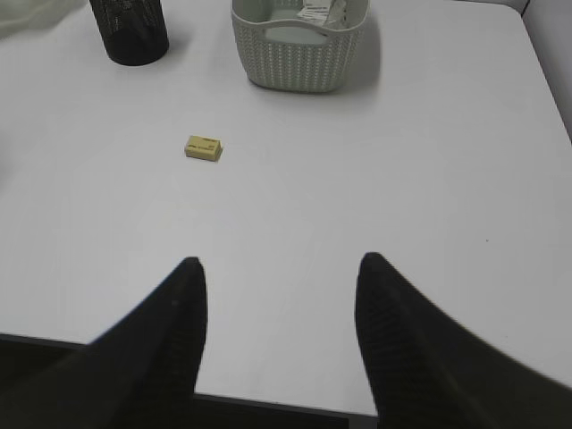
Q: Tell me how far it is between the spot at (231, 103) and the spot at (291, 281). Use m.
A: 0.233 m
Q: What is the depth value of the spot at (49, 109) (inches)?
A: 19.2 in
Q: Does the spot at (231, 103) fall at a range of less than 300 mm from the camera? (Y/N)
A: N
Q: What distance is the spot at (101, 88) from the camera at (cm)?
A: 51.1 cm
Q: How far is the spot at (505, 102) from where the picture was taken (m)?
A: 0.504 m
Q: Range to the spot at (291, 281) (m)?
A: 0.363 m
